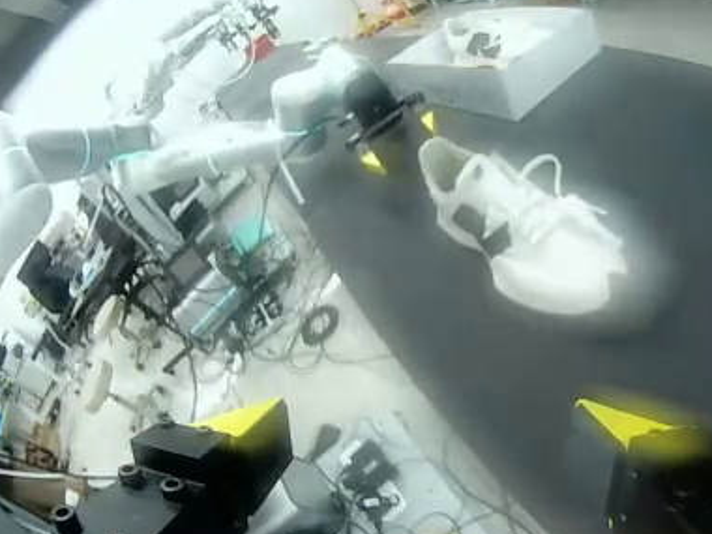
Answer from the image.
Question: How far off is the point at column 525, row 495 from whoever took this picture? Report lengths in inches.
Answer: From the lens, the point at column 525, row 495 is about 10.9 in away.

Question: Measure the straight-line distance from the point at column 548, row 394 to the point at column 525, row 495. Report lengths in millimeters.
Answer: The point at column 548, row 394 and the point at column 525, row 495 sit about 98 mm from each other.

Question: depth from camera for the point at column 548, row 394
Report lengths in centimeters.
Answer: In camera coordinates, the point at column 548, row 394 has a depth of 32.0 cm.

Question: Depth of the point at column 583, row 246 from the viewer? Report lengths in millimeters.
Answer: In this image, the depth of the point at column 583, row 246 is roughly 310 mm.

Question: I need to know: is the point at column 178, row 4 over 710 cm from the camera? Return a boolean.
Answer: false

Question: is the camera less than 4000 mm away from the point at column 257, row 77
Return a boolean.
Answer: true

